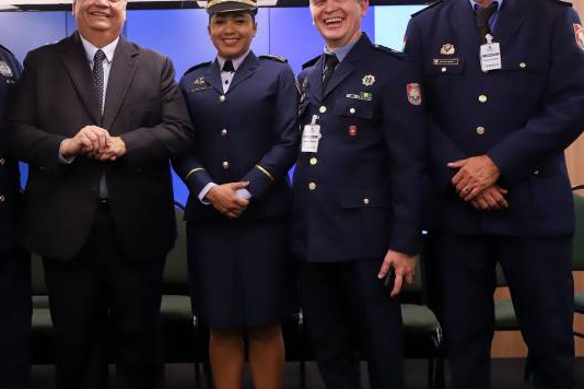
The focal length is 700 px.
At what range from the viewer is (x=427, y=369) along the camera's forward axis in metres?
4.40

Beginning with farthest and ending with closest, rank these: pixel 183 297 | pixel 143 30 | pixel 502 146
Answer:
pixel 143 30 > pixel 183 297 > pixel 502 146

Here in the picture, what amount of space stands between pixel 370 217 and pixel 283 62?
711mm

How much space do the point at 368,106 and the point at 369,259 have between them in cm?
54

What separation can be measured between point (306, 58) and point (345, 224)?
273 cm

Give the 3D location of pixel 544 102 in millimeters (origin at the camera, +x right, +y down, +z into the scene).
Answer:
(848, -312, 2415)

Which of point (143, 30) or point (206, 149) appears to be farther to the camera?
point (143, 30)

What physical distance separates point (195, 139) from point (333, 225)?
639 mm

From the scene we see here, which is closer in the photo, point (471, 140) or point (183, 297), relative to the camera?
point (471, 140)

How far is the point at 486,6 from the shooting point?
249cm

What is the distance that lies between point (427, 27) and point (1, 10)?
3.50 metres

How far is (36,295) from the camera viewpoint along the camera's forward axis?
4.06 m

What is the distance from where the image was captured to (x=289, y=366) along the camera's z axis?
4504mm

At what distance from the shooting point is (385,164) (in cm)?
254

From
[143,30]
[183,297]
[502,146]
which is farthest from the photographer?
[143,30]

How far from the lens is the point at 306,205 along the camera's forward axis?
2563 millimetres

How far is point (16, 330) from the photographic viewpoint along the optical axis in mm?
2596

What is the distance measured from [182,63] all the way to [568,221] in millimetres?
3242

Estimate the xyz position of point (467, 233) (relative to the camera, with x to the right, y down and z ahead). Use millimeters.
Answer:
(596, 132, 2433)

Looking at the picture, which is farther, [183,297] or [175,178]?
[175,178]

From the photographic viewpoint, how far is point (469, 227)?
2.43 metres

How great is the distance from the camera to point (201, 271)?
8.70 ft

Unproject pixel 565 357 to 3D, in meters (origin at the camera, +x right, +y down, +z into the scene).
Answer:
(0.91, 0.54, 2.40)
